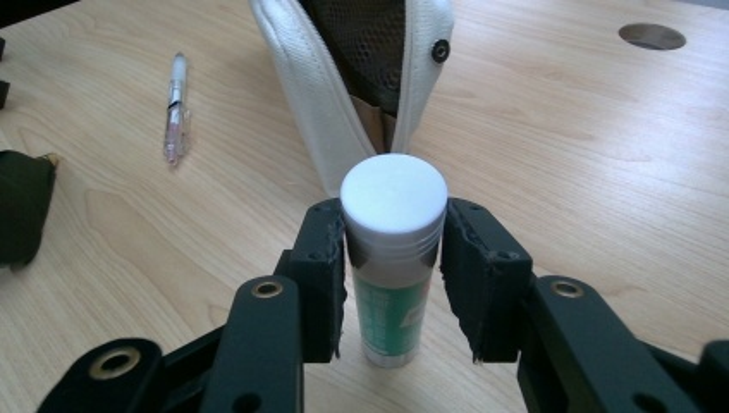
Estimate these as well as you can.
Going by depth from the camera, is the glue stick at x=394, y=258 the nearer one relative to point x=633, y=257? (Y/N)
Y.

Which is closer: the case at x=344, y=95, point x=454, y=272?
Point x=454, y=272.

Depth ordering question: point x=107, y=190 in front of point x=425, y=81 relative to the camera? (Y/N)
N.

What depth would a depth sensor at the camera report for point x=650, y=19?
33.5 centimetres.

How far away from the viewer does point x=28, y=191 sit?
20.9 centimetres.

